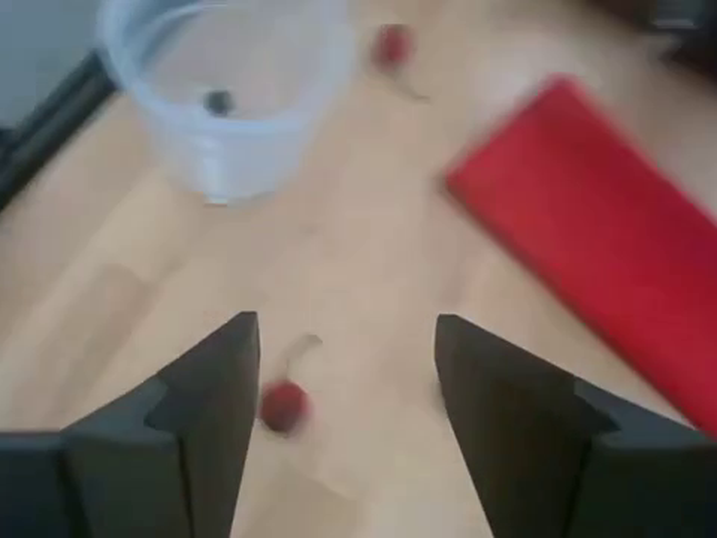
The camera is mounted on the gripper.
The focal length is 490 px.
**Question:** gripper-frame offset to the red cherry located at <284, 408> (centimetres)? No need to be exact. Reply in plain English.
**Answer:** To get to the red cherry located at <284, 408>: 2 cm left, 8 cm down and 10 cm forward.

